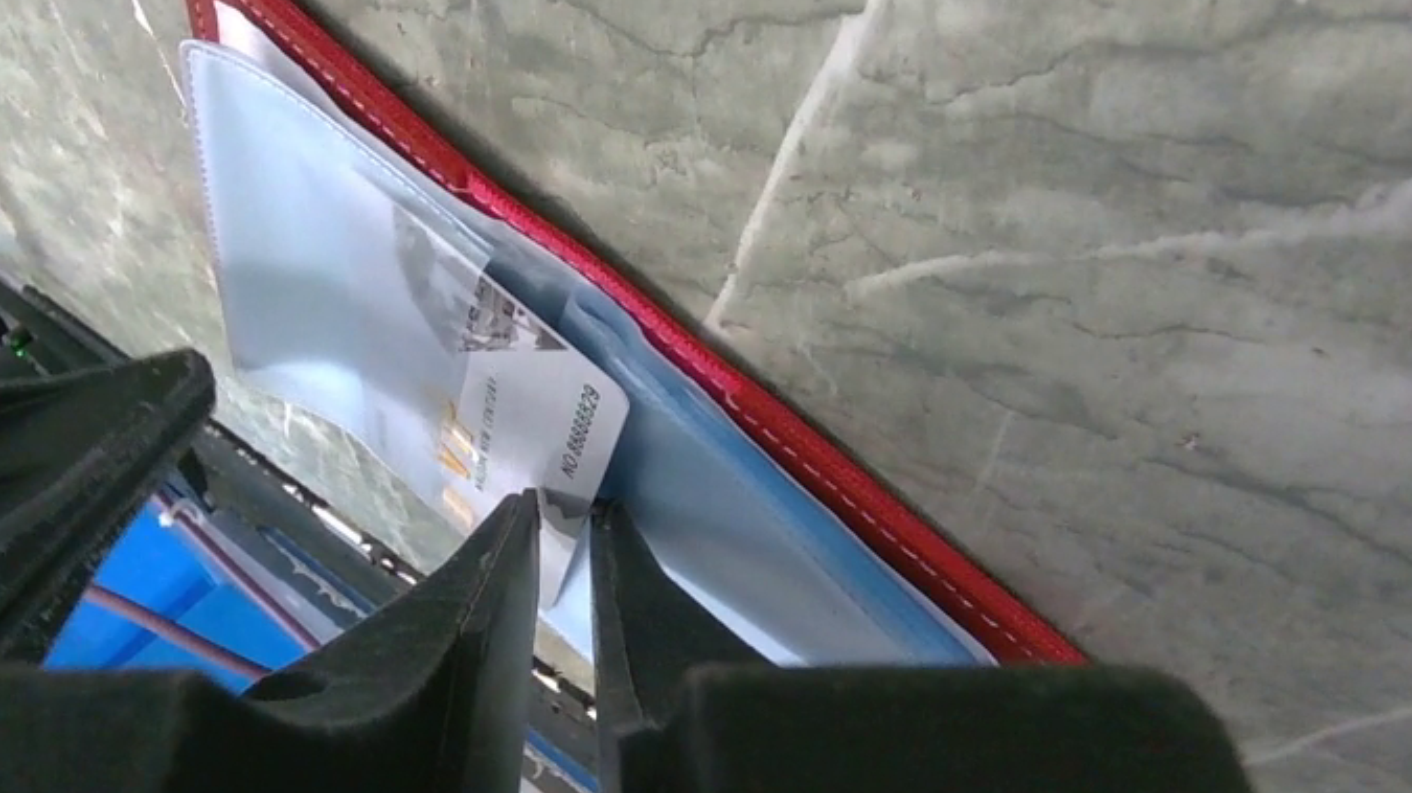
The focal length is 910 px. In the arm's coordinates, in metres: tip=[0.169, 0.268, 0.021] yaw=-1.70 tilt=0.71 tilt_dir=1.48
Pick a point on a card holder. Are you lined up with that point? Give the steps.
Card holder: pixel (841, 584)
Spot straight below the gripper: (604, 469)
Gap right in the picture ≈ 0.044 m
Gap up in the picture ≈ 0.022 m (as if seen from straight overhead; perspective puts the point's pixel below the landing spot)
Picture right, in the arm's axes = (cos(yaw), sin(yaw)) = (cos(-1.70), sin(-1.70)) = (-0.129, -0.992)
Picture up, in the arm's axes = (-sin(yaw), cos(yaw)) = (0.992, -0.129)
Move = gap right × picture right + gap up × picture up = 0.044 × (-0.129, -0.992) + 0.022 × (0.992, -0.129) = (0.016, -0.046) m
New position = tip + move = (0.169, 0.268) + (0.016, -0.046) = (0.185, 0.222) m
Distance to move = √(0.016² + (-0.046)²) = 0.049 m
Lined up (within 0.02 m)? 0.049 ≥ 0.02, so no
